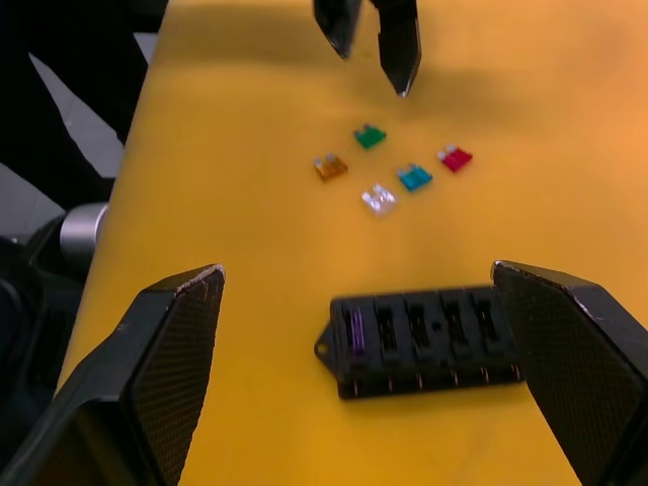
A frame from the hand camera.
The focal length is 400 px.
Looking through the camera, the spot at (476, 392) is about 19 cm away.
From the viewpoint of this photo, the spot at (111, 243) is 23 cm away.
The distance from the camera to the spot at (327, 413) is 19 cm.
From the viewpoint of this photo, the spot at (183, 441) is 7 cm away.
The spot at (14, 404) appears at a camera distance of 26 cm.
